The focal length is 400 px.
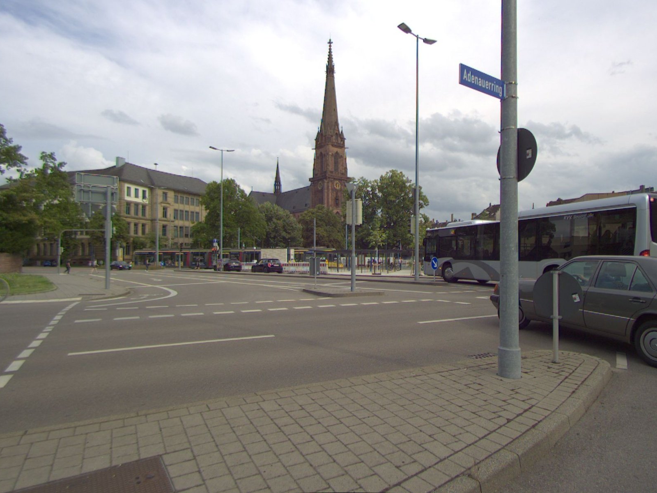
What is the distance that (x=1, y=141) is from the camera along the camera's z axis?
50950 millimetres

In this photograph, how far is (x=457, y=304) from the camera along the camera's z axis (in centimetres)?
1066

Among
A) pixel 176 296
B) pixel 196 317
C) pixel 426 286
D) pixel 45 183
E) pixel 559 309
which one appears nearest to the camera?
pixel 559 309

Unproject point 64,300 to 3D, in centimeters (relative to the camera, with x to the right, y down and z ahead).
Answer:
(-810, 159, 1282)

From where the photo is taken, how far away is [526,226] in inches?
715

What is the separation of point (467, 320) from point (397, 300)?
11.2ft

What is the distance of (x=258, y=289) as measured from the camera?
16.8 m

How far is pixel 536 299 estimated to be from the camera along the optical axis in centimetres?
526

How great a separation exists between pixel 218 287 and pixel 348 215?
7.65 metres

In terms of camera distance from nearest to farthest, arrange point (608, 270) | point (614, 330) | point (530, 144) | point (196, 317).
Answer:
1. point (530, 144)
2. point (614, 330)
3. point (608, 270)
4. point (196, 317)

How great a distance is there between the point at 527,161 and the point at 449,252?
17.1 m

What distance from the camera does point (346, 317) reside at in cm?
882

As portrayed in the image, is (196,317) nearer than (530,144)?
No

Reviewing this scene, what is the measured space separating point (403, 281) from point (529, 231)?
6.29 meters

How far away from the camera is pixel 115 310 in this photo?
378 inches

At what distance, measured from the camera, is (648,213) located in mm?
11226

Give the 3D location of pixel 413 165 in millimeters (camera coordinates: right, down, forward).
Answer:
(4338, -3957, 20447)

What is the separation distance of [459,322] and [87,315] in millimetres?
7921

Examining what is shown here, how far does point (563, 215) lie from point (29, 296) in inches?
742

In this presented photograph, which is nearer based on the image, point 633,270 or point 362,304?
point 633,270

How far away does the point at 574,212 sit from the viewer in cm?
1352

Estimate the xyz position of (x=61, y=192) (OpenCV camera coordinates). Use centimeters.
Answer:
(-3436, -665, 5375)

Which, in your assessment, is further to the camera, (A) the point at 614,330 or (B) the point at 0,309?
(B) the point at 0,309
